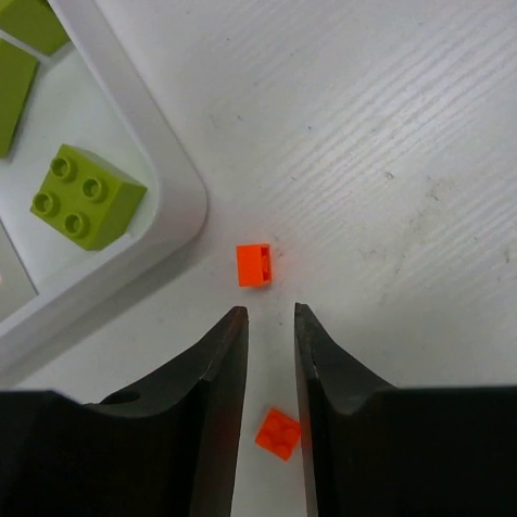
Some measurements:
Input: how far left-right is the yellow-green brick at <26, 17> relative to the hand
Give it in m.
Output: Left 0.096m
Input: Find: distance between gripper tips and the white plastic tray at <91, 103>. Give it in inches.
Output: ~4.9in
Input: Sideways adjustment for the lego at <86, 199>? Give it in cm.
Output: Left 7.1cm
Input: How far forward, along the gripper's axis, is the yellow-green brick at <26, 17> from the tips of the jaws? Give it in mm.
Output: ~99mm
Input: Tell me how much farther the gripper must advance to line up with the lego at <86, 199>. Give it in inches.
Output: ~1.6in
